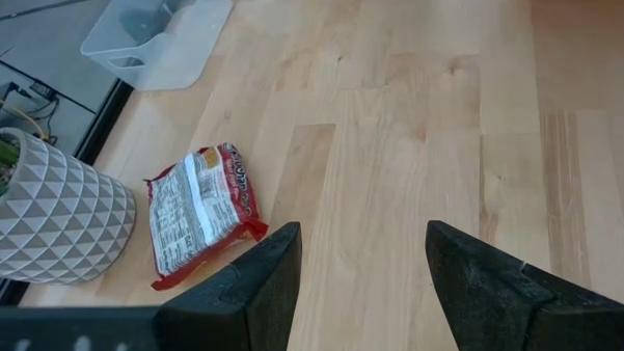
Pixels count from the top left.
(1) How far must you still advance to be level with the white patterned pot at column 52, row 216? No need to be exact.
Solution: 17 centimetres
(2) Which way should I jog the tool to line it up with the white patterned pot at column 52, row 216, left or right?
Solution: left
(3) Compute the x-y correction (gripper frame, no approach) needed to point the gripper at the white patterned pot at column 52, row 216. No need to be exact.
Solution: 26 centimetres to the left, 8 centimetres down
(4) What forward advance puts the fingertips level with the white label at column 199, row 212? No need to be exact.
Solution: 19 centimetres
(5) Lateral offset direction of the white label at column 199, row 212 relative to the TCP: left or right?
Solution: left
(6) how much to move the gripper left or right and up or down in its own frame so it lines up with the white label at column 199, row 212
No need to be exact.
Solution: 14 centimetres to the left, 8 centimetres down
